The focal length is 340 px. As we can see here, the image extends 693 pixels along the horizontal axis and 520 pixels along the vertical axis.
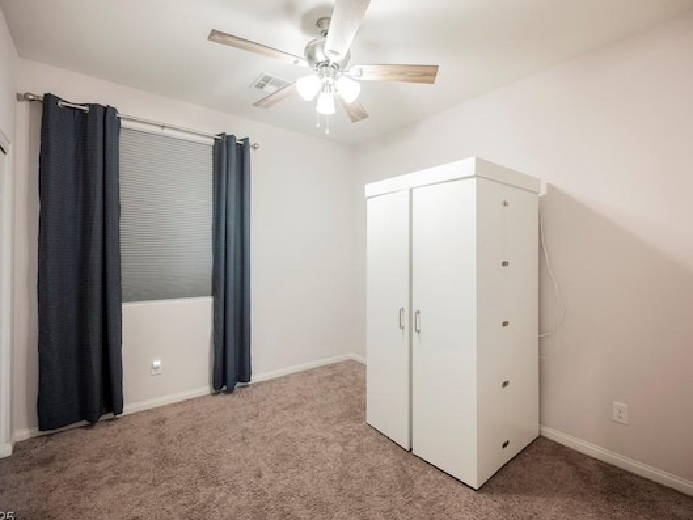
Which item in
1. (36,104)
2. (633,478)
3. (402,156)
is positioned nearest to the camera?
(633,478)

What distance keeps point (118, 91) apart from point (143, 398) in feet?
8.32

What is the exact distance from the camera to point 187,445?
241 cm

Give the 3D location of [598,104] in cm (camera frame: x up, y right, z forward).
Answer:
(102, 165, 216)

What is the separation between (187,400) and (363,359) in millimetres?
1897

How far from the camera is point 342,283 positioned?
4237mm

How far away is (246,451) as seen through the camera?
2339 millimetres

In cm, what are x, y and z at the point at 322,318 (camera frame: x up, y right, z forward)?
(-69, -27, 407)

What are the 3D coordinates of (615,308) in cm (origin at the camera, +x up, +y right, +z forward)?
(-31, 171, 211)

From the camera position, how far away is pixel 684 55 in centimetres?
183

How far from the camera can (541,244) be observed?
96.3 inches

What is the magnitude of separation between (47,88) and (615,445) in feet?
15.0

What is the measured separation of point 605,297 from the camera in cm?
215

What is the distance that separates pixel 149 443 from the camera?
8.03ft

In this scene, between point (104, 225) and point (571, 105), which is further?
point (104, 225)

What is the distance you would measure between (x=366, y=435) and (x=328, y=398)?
27.5 inches

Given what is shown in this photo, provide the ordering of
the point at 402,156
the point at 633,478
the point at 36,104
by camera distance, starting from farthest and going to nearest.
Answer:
the point at 402,156 → the point at 36,104 → the point at 633,478

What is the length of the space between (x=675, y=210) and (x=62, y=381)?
13.5 ft

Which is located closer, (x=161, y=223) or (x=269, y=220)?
(x=161, y=223)

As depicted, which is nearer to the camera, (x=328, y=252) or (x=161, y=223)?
(x=161, y=223)

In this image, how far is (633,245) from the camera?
2026 millimetres

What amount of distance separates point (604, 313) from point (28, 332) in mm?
3934

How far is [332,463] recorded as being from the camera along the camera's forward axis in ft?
7.18
